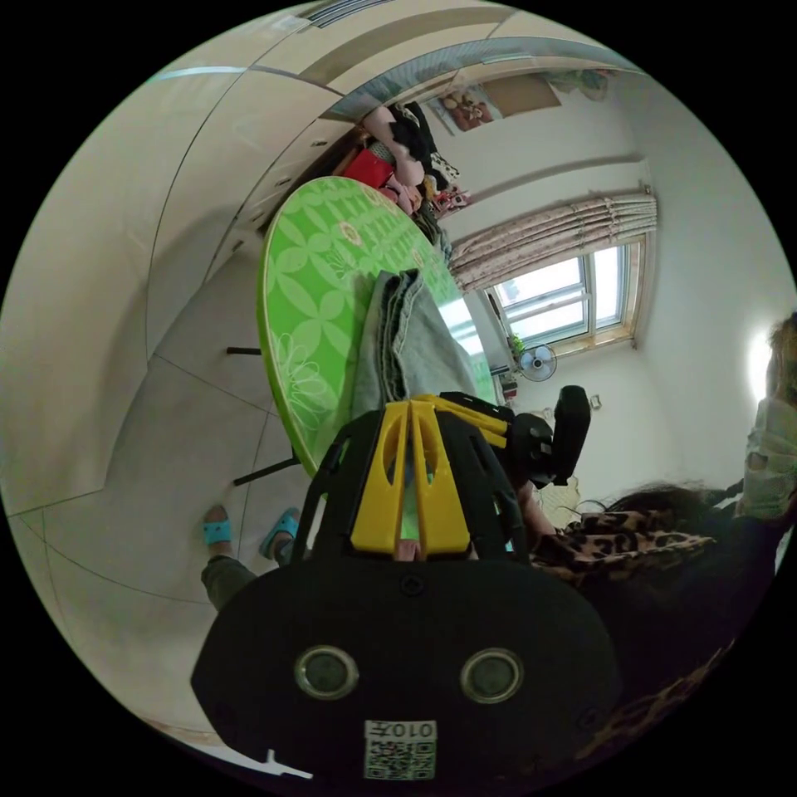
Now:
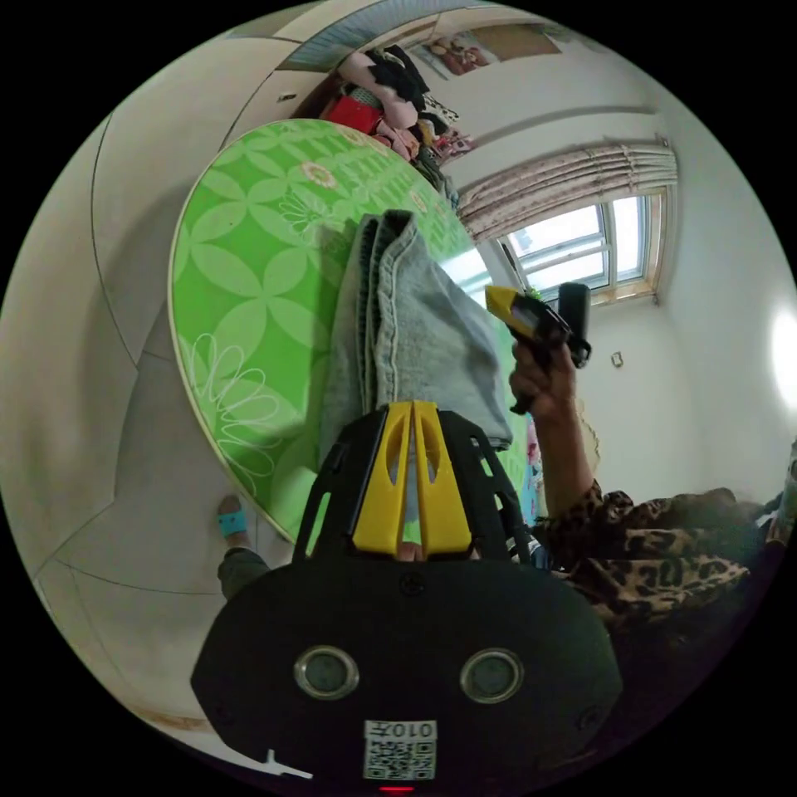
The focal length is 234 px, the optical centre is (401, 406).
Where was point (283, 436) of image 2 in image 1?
[327, 409]
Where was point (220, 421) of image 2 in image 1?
[291, 389]
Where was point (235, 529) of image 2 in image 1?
[219, 537]
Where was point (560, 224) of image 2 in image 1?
[543, 276]
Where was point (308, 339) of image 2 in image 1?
[344, 352]
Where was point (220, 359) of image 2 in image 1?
[294, 351]
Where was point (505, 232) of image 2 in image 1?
[491, 283]
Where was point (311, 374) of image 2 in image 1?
[345, 375]
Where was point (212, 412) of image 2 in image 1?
[287, 382]
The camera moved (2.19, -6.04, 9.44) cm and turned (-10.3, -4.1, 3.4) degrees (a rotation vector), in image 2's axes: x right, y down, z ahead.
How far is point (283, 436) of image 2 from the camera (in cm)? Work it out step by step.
Match in image 1: (327, 409)
Lens distortion: too large to triangulate
Depth ≈ 16.0 cm
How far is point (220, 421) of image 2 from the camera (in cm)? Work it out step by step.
Match in image 1: (291, 389)
Lens distortion: too large to triangulate
Depth ≈ 12.5 cm
